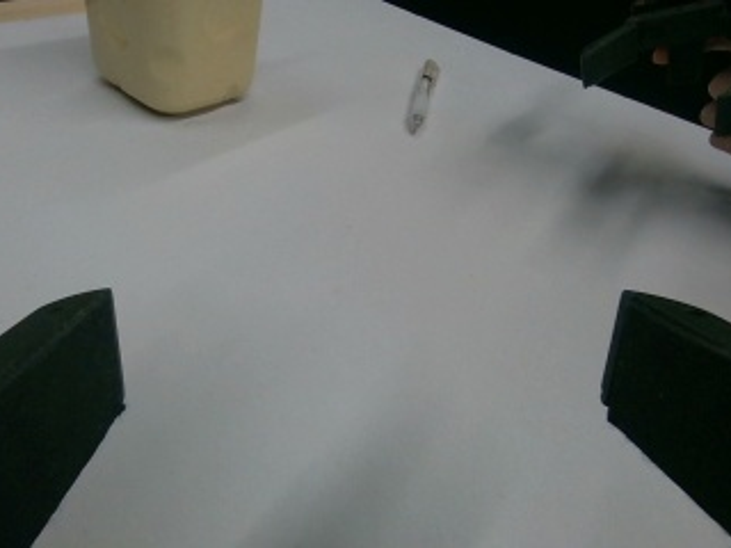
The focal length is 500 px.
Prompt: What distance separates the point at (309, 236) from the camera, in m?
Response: The depth is 0.244 m.

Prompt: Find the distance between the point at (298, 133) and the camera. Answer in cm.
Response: Around 31.7 cm.

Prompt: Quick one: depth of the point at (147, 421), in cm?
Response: I'd say 15.3 cm.

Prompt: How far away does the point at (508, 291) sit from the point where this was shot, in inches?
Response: 9.9 in from the camera.

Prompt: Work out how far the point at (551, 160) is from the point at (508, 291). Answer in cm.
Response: The distance is about 17.1 cm.

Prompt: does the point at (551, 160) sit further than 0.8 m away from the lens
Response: no

